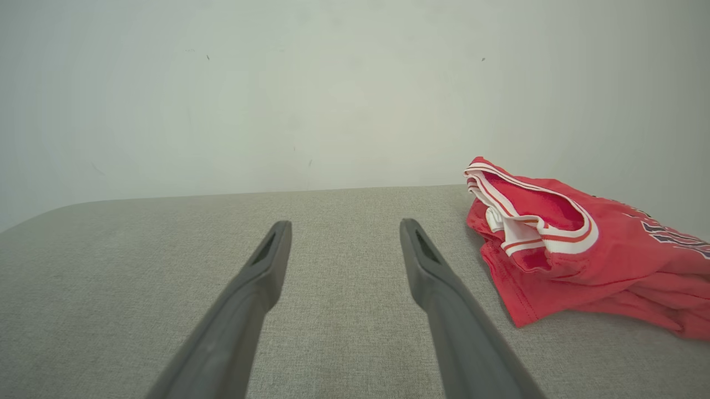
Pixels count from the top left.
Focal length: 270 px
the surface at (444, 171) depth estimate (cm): 64.8
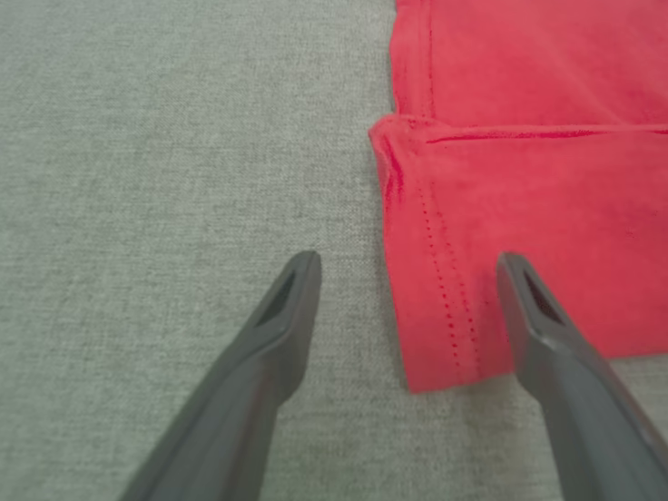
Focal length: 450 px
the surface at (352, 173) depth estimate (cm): 14.8
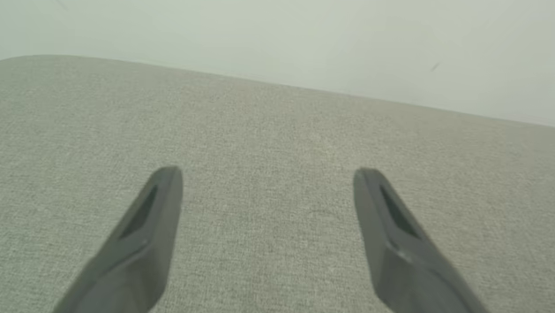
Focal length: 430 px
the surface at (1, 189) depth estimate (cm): 26.6
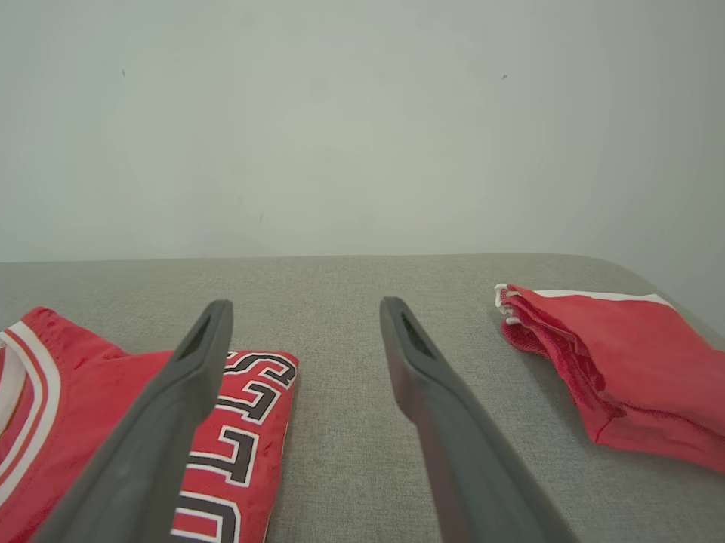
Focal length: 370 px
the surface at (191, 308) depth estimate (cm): 34.3
